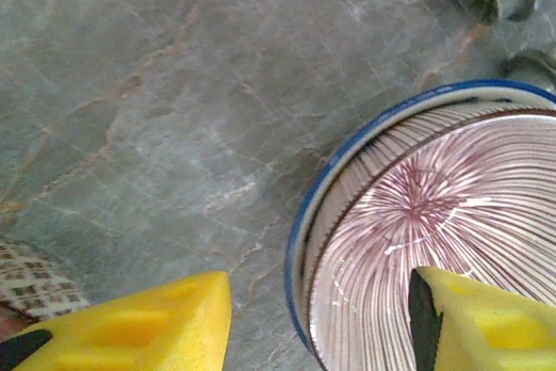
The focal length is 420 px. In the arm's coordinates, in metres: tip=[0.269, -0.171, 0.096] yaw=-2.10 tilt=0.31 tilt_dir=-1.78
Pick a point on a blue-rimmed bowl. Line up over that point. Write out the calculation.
Blue-rimmed bowl: at (303, 240)
Spot straight below the gripper: (258, 152)
Offset right in the picture ≈ 0.004 m
Offset up in the picture ≈ -0.007 m
Picture right, in the arm's axes = (cos(yaw), sin(yaw)) = (cos(-2.10), sin(-2.10)) = (-0.505, -0.863)
Picture up, in the arm's axes = (-sin(yaw), cos(yaw)) = (0.863, -0.505)
Move = offset right × picture right + offset up × picture up = 0.004 × (-0.505, -0.863) + (-0.007) × (0.863, -0.505) = (-0.008, 0.000) m
Goal = tip + move = (0.269, -0.171) + (-0.008, 0.000) = (0.261, -0.171) m
Distance to move = √((-0.008)² + 0.000²) = 0.008 m
Lined up already (within 0.02 m)? 0.008 < 0.02, so yes
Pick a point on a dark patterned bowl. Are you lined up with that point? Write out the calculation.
Dark patterned bowl: at (15, 277)
Spot straight below the gripper: (258, 152)
Offset right in the picture ≈ -0.073 m
Offset up in the picture ≈ -0.007 m
Picture right, in the arm's axes = (cos(yaw), sin(yaw)) = (cos(-2.10), sin(-2.10)) = (-0.505, -0.863)
Picture up, in the arm's axes = (-sin(yaw), cos(yaw)) = (0.863, -0.505)
Move = offset right × picture right + offset up × picture up = -0.073 × (-0.505, -0.863) + (-0.007) × (0.863, -0.505) = (0.031, 0.067) m
Goal = tip + move = (0.269, -0.171) + (0.031, 0.067) = (0.300, -0.104) m
Distance to move = √(0.031² + 0.067²) = 0.074 m
Lined up (within 0.02 m)? 0.074 ≥ 0.02, so no
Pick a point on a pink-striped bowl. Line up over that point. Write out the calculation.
Pink-striped bowl: at (478, 219)
Spot straight below the gripper: (258, 152)
Offset right in the picture ≈ 0.085 m
Offset up in the picture ≈ -0.030 m
Picture right, in the arm's axes = (cos(yaw), sin(yaw)) = (cos(-2.10), sin(-2.10)) = (-0.505, -0.863)
Picture up, in the arm's axes = (-sin(yaw), cos(yaw)) = (0.863, -0.505)
Move = offset right × picture right + offset up × picture up = 0.085 × (-0.505, -0.863) + (-0.030) × (0.863, -0.505) = (-0.069, -0.058) m
Goal = tip + move = (0.269, -0.171) + (-0.069, -0.058) = (0.200, -0.229) m
Distance to move = √((-0.069)² + (-0.058)²) = 0.090 m
Lined up already (within 0.02 m)? 0.090 ≥ 0.02, so no
